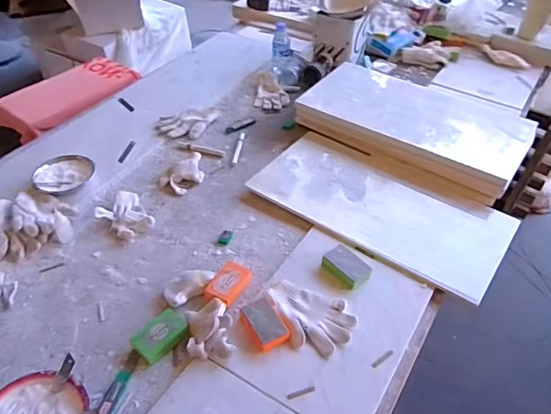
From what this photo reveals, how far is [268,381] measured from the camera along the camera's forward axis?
0.74 metres

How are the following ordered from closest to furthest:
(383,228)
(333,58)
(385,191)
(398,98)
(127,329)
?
(127,329)
(383,228)
(385,191)
(398,98)
(333,58)

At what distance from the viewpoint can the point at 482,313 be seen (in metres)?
1.78

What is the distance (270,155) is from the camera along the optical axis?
124.9 cm

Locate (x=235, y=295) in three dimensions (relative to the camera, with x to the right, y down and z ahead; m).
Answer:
(-0.084, 0.185, 0.884)

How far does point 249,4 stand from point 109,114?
2.989 feet

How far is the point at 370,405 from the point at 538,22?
1.66 meters

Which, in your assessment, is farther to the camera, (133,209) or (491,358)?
(491,358)

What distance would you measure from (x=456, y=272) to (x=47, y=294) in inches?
34.69

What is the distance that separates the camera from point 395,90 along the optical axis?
4.722 feet

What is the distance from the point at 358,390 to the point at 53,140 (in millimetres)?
1119

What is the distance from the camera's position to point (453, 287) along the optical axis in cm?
90.0

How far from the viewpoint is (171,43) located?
108.41 inches

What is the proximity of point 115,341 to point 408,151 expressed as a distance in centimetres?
92.4

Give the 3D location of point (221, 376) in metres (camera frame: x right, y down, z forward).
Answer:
(-0.097, 0.303, 0.745)

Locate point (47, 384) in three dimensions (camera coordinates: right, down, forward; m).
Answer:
(-0.396, 0.308, 0.728)

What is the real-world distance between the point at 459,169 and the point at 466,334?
87.5cm

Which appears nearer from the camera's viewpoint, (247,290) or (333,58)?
(247,290)

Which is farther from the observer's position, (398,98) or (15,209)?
(398,98)

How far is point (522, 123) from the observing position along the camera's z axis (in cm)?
128.6

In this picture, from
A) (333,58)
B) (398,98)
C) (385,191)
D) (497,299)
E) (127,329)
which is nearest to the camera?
(127,329)

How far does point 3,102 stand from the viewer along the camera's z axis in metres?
1.85

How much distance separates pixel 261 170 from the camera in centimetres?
119.9
